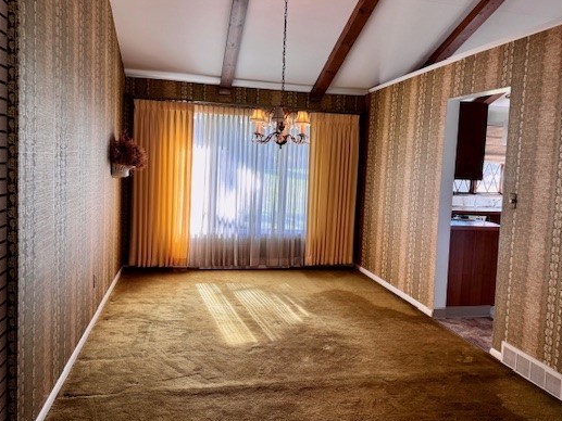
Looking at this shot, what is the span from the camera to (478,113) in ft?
14.7

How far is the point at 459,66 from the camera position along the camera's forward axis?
4.05 m

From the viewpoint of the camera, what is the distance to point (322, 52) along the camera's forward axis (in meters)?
5.03

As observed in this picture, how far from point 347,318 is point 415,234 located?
1.17m

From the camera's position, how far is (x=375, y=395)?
9.32 ft

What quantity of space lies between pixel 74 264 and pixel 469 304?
3.51m

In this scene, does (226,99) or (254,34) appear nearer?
(254,34)

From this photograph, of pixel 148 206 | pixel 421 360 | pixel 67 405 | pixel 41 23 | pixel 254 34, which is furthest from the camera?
pixel 148 206

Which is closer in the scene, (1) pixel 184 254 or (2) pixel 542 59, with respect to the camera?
(2) pixel 542 59

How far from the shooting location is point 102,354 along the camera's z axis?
3342 millimetres

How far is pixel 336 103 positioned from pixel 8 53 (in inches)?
184

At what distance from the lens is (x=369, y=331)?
3.91 m

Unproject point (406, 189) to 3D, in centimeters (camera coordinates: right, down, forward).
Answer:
(135, -23, 492)

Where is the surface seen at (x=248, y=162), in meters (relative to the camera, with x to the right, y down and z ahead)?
(-0.41, -0.62, 5.88)

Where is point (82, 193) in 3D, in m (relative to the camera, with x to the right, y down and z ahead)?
(-1.37, -0.12, 3.24)

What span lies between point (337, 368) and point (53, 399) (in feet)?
5.73

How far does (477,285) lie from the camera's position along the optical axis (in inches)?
176

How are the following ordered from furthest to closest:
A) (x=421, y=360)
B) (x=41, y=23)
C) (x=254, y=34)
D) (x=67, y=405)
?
(x=254, y=34), (x=421, y=360), (x=67, y=405), (x=41, y=23)

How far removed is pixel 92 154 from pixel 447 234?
3171mm

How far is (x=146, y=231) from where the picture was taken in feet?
18.7

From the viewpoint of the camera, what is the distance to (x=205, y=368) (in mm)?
3157

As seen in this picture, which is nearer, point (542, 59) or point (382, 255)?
point (542, 59)

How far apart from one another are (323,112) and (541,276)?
11.8 feet
